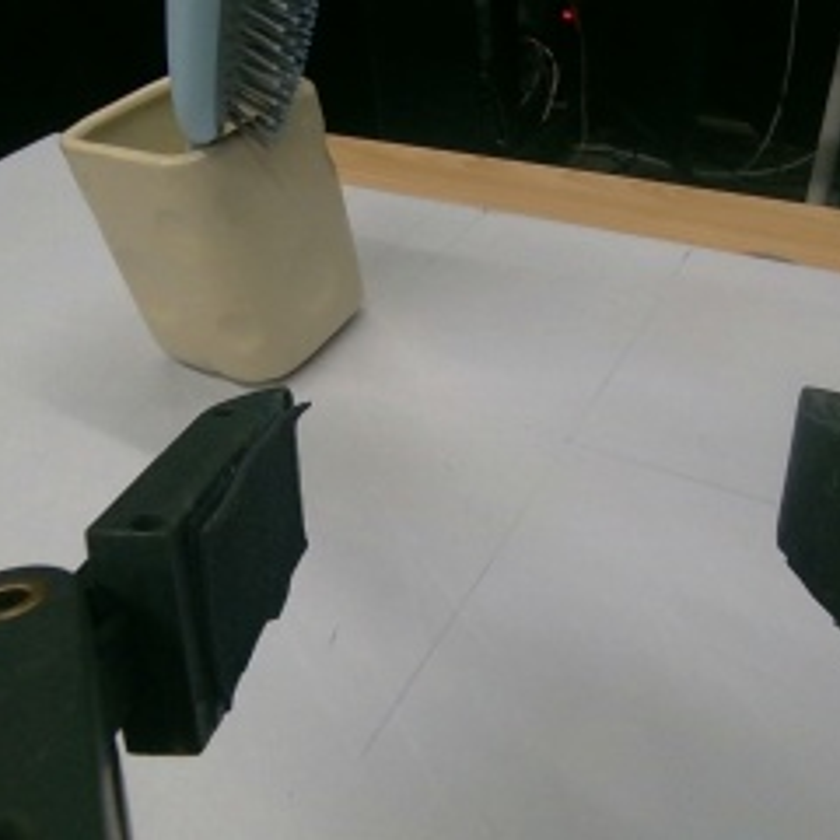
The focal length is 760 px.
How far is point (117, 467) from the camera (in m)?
0.307
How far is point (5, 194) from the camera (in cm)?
52.5
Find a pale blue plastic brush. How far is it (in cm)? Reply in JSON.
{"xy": [239, 40], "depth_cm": 23.7}
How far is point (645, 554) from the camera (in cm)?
25.0
